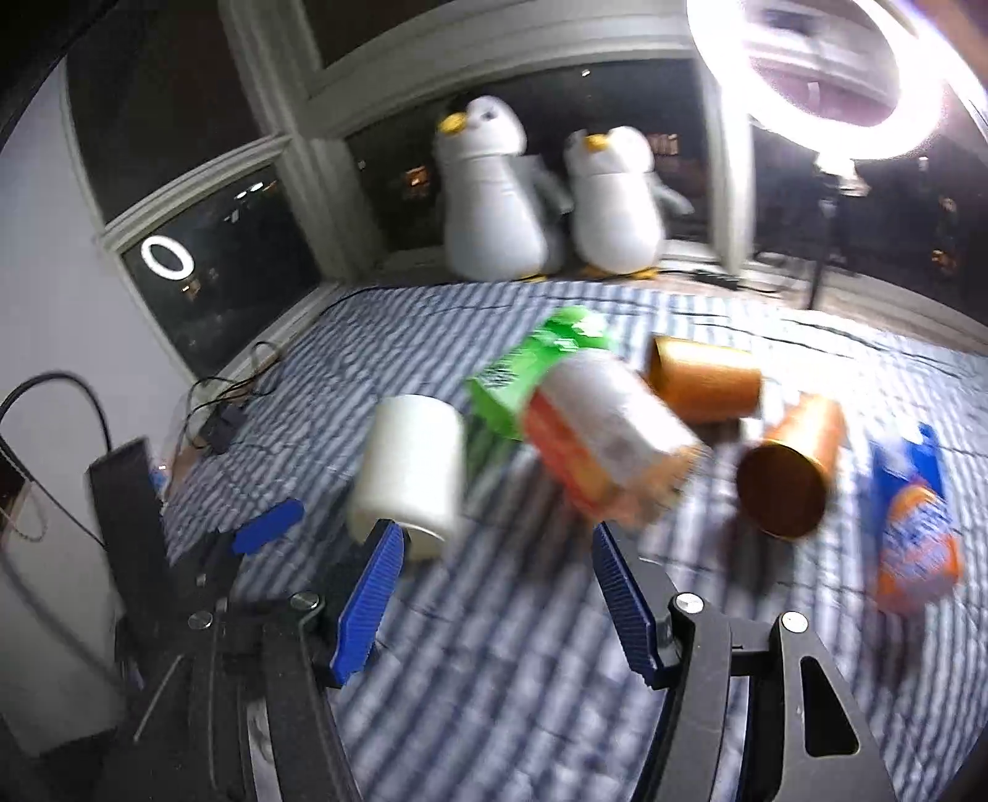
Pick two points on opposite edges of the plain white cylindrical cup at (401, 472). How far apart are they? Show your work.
Real size ≈ 6.9 cm
Opposite edges: (362, 461), (462, 490)
Size in pixels = √((462 − 362)² + (490 − 461)²) = 104 px
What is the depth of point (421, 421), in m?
0.255
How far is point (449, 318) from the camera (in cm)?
47.0
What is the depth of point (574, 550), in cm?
22.8
